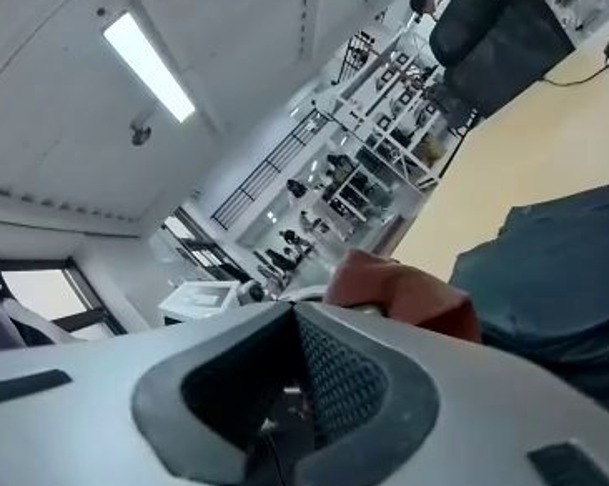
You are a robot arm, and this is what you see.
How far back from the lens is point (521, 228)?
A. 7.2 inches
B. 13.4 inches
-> B
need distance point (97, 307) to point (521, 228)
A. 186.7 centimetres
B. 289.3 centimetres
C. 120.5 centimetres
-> B
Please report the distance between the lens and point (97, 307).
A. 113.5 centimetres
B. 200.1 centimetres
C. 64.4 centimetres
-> B
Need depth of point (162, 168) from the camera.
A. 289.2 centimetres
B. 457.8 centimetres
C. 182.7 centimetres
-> A
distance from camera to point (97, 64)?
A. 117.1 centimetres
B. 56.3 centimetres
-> A
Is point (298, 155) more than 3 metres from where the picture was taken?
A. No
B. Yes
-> B
